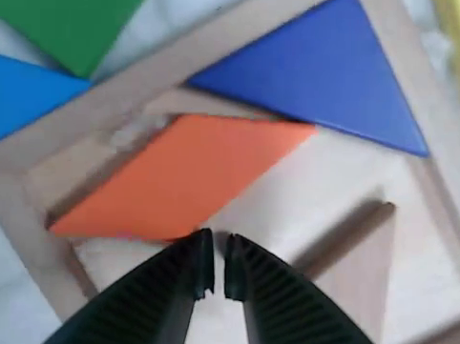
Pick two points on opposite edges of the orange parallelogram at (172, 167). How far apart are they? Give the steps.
Real size ≈ 2.6 cm
Endpoints: (151, 140), (210, 215)
Size in the image = sqrt((210 - 151)^2 + (215 - 140)^2) = 95 px
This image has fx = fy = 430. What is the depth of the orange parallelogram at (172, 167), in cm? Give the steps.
Depth = focal length * real size / size in the image = 430 * 2.6 / 95 = 11.8 cm
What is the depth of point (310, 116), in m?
0.113
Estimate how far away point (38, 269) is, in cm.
11.7
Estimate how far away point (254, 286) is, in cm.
10.0
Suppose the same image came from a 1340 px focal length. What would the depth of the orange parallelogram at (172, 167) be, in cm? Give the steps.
Depth = focal length * real size / size in the image = 1340 * 2.6 / 95 = 36.7 cm
